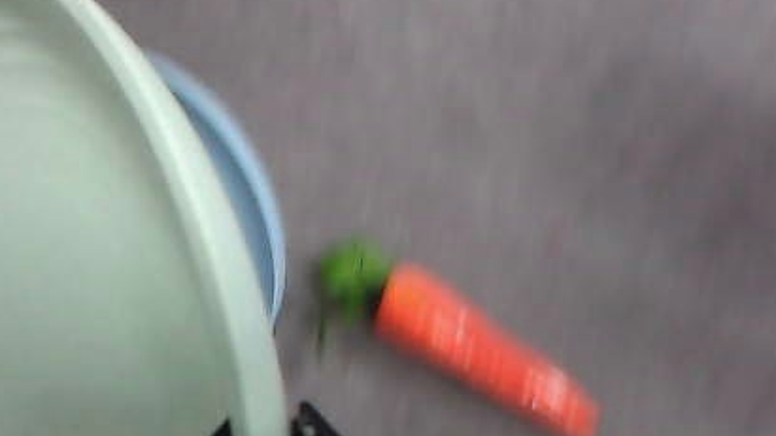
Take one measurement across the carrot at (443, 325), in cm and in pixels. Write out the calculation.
Physical size ≈ 18.0 cm
Opposite edges: (321, 259), (596, 409)
Apparent size = sqrt((596 - 321)^2 + (409 - 259)^2) = 313 px
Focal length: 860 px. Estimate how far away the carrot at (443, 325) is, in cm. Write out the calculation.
Distance = focal length * physical size / apparent size = 860 * 18.0 / 313 = 49.5 cm
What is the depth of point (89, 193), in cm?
16.0
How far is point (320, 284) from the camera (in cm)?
55.5
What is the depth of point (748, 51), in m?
0.619
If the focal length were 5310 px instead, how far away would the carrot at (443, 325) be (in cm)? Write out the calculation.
Distance = focal length * physical size / apparent size = 5310 * 18.0 / 313 = 305.4 cm
